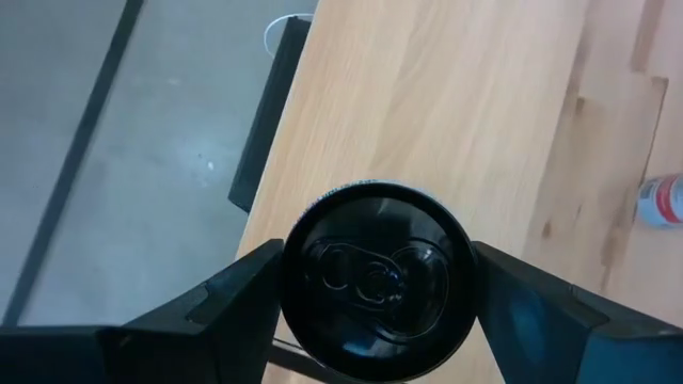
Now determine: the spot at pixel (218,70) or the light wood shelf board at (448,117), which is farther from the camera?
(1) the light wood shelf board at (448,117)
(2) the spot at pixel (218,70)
(2)
